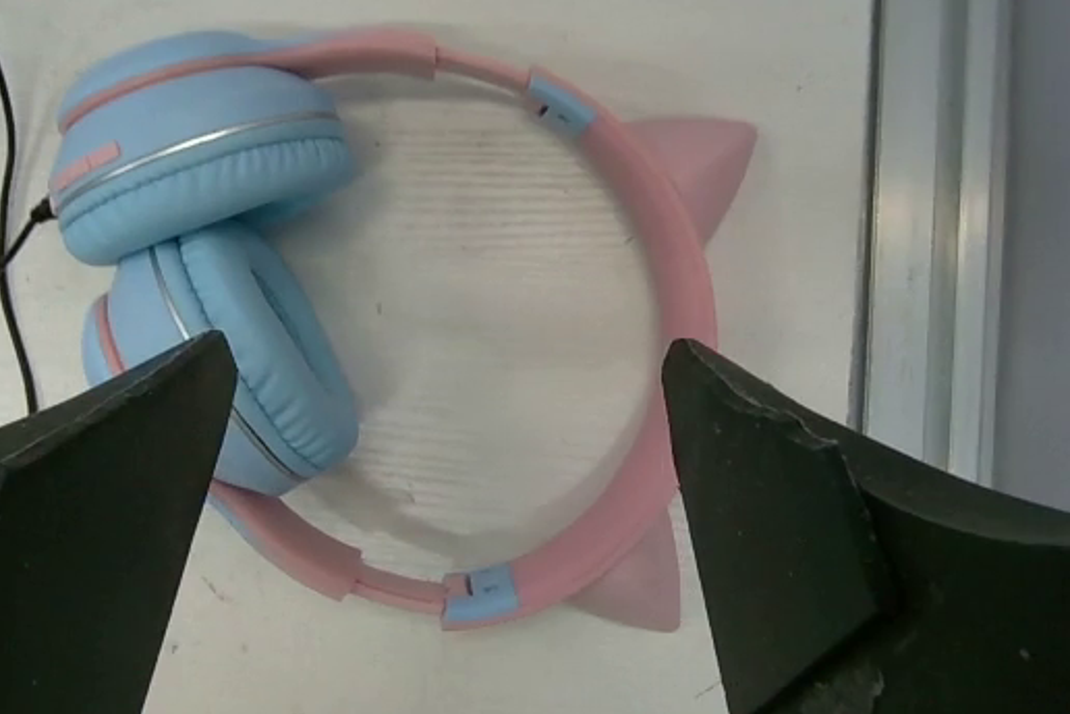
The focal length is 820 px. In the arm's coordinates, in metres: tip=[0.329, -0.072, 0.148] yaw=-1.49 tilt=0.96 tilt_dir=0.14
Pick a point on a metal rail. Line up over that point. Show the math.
Metal rail: pixel (927, 173)
Going straight down, the gripper lands at: (493, 341)
Gap right in the image ≈ 0.150 m
Gap up in the image ≈ 0.060 m
Image right, in the arm's axes = (cos(yaw), sin(yaw)) = (cos(-1.49), sin(-1.49)) = (0.081, -0.997)
Image up, in the arm's axes = (-sin(yaw), cos(yaw)) = (0.997, 0.081)
Move = gap right × image right + gap up × image up = 0.150 × (0.081, -0.997) + 0.060 × (0.997, 0.081) = (0.072, -0.145) m
Target = tip + move = (0.329, -0.072) + (0.072, -0.145) = (0.401, -0.217) m
Distance to move = √(0.072² + (-0.145)²) = 0.162 m
Lined up to begin with (within 0.02 m)? 0.162 ≥ 0.02, so no
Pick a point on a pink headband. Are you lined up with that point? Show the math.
Pink headband: pixel (679, 279)
Going straight down, the gripper lands at: (493, 341)
Gap right in the image ≈ 0.061 m
Gap up in the image ≈ 0.021 m
Image right, in the arm's axes = (cos(yaw), sin(yaw)) = (cos(-1.49), sin(-1.49)) = (0.081, -0.997)
Image up, in the arm's axes = (-sin(yaw), cos(yaw)) = (0.997, 0.081)
Move = gap right × image right + gap up × image up = 0.061 × (0.081, -0.997) + 0.021 × (0.997, 0.081) = (0.026, -0.059) m
Target = tip + move = (0.329, -0.072) + (0.026, -0.059) = (0.355, -0.131) m
Distance to move = √(0.026² + (-0.059)²) = 0.064 m
Lined up (within 0.02 m)? 0.064 ≥ 0.02, so no
